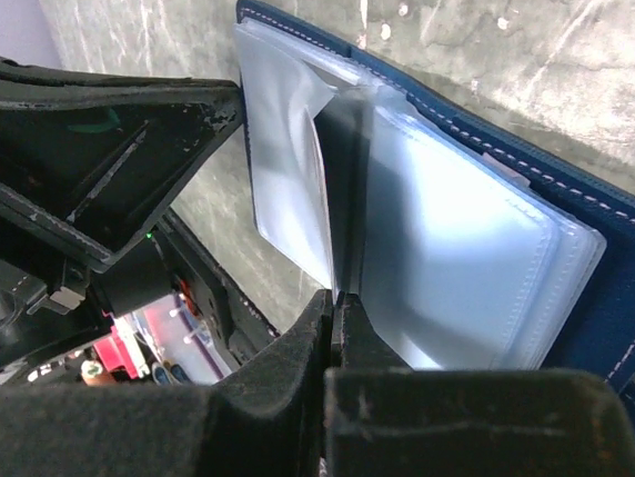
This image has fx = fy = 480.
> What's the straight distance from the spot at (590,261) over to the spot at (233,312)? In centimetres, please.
30 cm
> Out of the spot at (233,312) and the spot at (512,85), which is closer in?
the spot at (512,85)
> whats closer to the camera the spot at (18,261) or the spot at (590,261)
the spot at (590,261)
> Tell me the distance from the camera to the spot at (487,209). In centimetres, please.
11 cm
